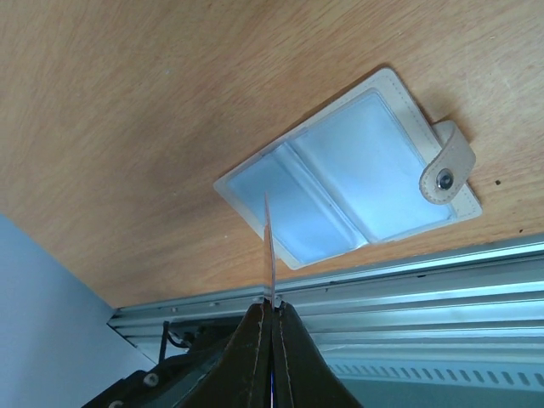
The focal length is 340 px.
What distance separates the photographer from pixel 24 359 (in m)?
0.528

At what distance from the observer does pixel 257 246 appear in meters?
0.304

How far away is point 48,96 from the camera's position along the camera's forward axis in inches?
11.25

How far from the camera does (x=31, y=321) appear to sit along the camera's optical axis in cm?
54.6

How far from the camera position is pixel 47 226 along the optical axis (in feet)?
1.523

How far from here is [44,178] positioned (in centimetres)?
37.9

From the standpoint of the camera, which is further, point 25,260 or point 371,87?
point 25,260

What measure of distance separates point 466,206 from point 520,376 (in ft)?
0.611

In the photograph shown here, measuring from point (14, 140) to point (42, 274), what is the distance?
31.6cm

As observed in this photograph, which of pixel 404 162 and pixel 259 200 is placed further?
pixel 259 200

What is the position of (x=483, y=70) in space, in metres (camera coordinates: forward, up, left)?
(0.152, 0.061, -0.099)

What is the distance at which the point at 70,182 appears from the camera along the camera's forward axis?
1.188ft

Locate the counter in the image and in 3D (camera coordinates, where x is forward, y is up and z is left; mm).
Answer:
(128,102), at (253, 76, 107)

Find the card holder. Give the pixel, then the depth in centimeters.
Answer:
(340,183), 21.7 centimeters

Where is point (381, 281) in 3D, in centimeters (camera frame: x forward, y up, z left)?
(28.5, -6.9, -9.6)

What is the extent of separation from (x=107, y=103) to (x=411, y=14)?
0.730 ft

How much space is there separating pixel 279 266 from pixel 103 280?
33.8 centimetres

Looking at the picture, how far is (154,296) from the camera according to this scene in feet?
1.540

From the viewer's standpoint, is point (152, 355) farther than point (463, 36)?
Yes
